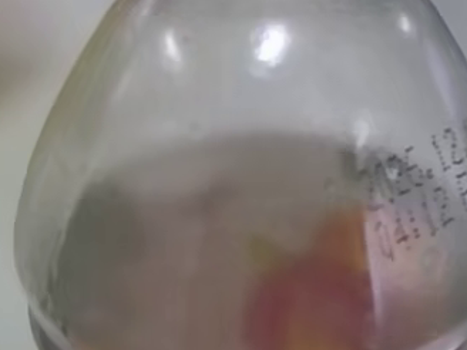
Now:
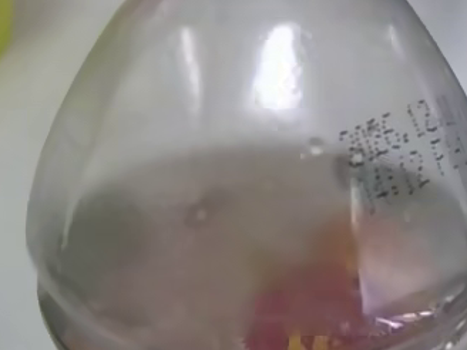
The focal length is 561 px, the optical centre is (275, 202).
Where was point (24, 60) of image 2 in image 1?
out of view
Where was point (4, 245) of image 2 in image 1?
out of view
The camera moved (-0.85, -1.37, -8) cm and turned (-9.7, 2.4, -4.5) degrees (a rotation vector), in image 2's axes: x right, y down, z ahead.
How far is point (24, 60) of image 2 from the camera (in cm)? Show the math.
Same point in image 1: out of view, so can't triangulate
Depth ≈ 39.4 cm
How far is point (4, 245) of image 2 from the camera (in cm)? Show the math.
Same point in image 1: out of view, so can't triangulate
Depth ≈ 29.9 cm
